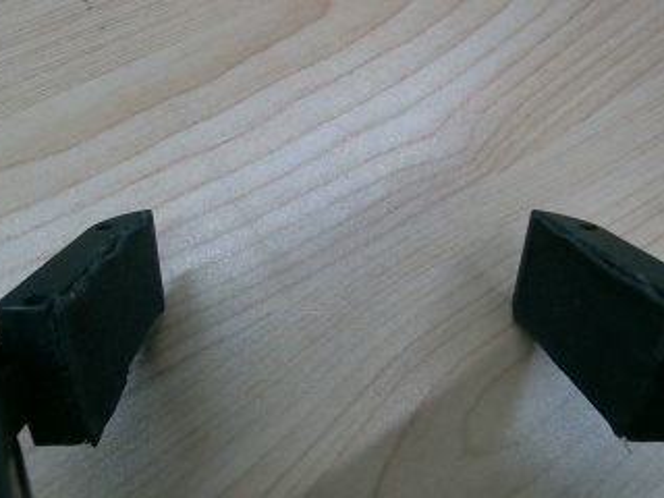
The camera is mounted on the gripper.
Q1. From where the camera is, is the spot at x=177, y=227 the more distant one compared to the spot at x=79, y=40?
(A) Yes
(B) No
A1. B

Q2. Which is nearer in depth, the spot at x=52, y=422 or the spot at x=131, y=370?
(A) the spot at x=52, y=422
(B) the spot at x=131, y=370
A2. A

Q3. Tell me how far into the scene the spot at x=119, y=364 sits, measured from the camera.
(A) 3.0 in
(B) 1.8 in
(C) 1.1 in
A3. A

